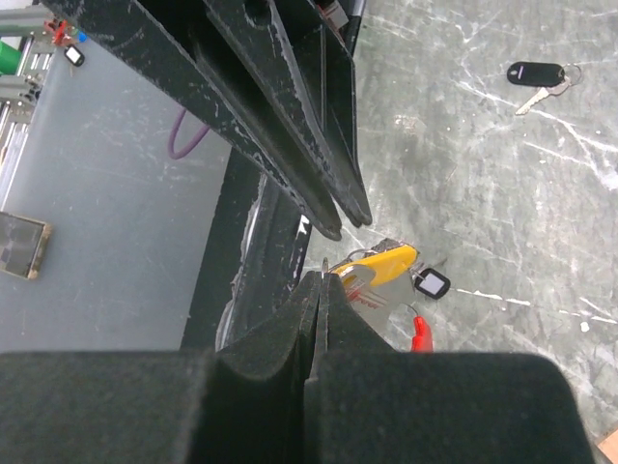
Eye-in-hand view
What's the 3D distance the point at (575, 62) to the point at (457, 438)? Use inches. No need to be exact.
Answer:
~17 inches.
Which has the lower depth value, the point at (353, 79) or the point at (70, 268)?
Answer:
The point at (353, 79).
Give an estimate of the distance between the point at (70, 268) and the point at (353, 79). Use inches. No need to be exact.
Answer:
~20 inches.
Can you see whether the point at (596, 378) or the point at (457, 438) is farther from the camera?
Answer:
The point at (596, 378).
